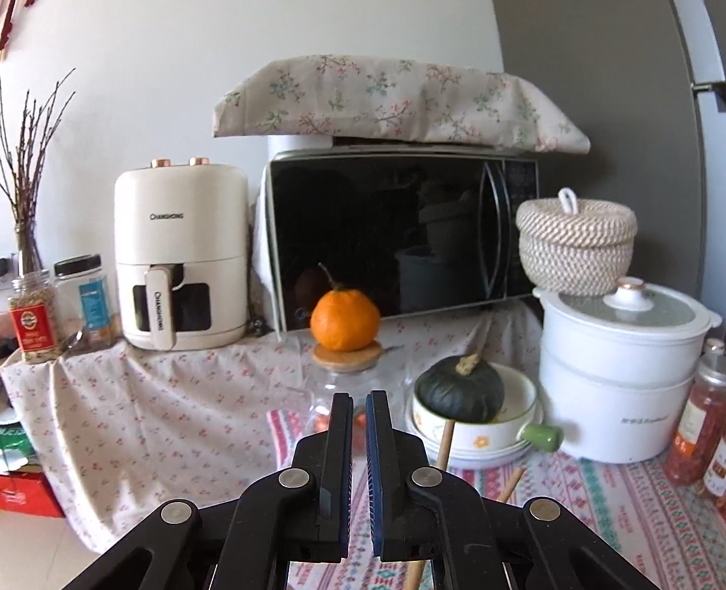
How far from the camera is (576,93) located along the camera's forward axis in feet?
2.112

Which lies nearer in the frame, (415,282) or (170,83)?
(415,282)

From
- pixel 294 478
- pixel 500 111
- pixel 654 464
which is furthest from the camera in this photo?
pixel 500 111

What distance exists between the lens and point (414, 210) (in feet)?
1.832

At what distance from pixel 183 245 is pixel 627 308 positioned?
23.98 inches

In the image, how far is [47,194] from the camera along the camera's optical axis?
63.2 centimetres

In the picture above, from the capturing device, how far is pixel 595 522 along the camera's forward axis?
0.919ft

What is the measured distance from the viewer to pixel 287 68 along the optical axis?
1.416 feet

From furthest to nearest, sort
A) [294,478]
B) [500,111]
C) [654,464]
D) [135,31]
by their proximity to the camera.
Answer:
[135,31]
[500,111]
[654,464]
[294,478]

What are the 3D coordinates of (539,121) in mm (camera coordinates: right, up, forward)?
(301, 297, 544)

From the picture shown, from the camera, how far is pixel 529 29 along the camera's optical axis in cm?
70.6

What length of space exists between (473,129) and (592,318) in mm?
339

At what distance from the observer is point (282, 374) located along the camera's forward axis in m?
0.594

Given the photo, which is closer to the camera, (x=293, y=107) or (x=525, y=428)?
(x=525, y=428)

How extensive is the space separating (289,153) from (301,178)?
4.0 cm

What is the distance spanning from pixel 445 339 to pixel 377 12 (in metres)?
0.814

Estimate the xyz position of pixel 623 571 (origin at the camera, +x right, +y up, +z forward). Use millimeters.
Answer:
(49, -51, 43)

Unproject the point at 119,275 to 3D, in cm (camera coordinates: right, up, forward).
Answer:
(-40.3, 3.4, 53.0)

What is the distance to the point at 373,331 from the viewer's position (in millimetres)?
445

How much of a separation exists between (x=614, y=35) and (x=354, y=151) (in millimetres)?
599

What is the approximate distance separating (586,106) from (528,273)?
47.5cm

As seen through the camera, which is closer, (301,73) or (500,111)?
(301,73)

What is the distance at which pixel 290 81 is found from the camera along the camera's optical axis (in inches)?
17.04
